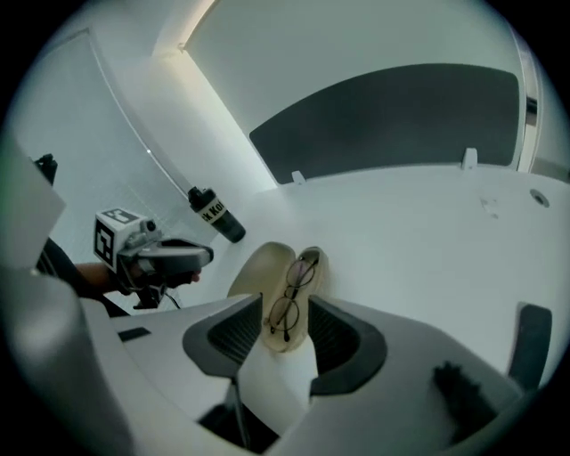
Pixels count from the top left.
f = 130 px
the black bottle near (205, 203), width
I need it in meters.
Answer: approximately 0.07m
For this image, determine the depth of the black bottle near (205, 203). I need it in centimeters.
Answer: approximately 34cm
